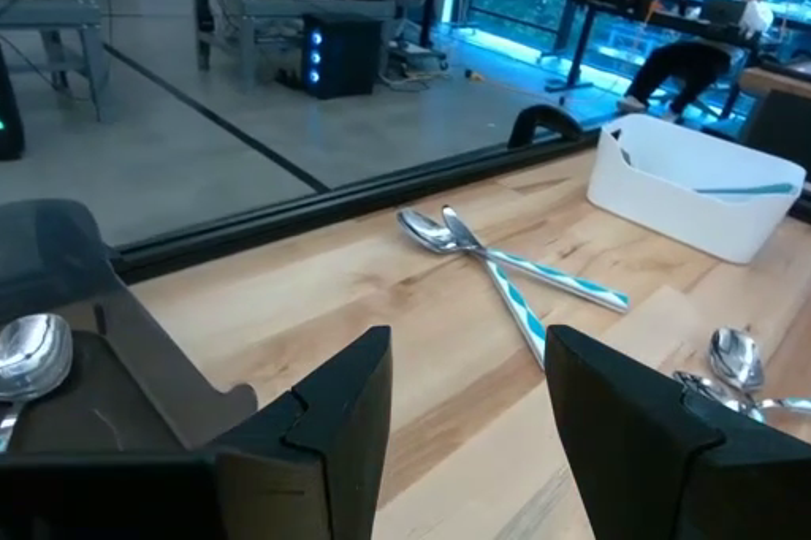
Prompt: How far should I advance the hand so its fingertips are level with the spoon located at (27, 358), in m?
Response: Roughly 0.126 m.

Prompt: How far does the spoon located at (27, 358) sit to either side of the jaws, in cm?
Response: 20.9 cm to the left.

